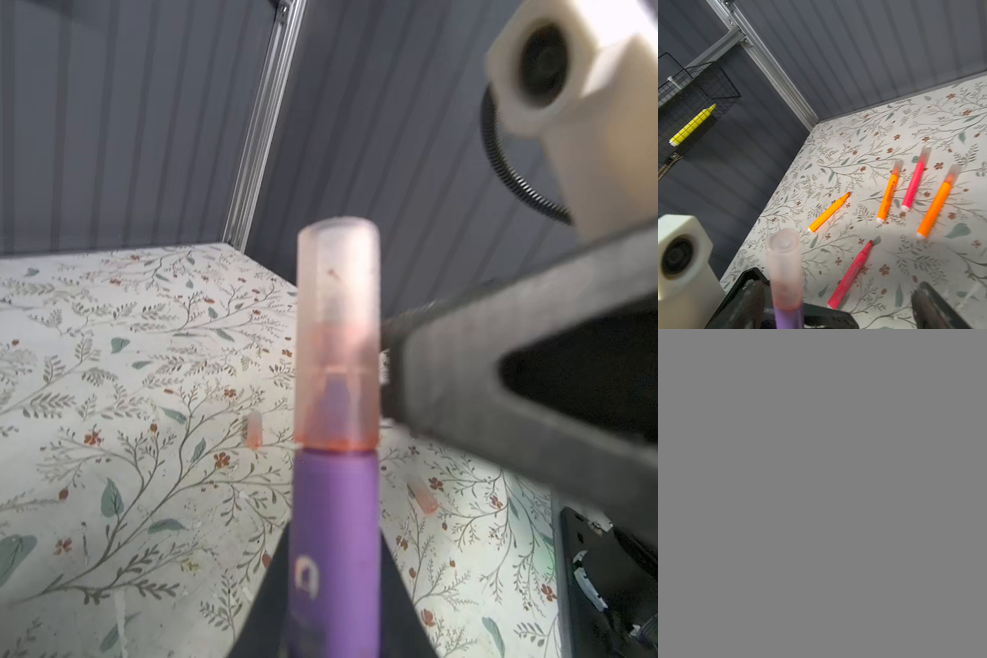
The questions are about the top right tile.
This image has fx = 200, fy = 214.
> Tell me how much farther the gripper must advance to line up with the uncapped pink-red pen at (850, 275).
about 16.9 cm
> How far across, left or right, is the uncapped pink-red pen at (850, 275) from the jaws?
2.1 cm to the right
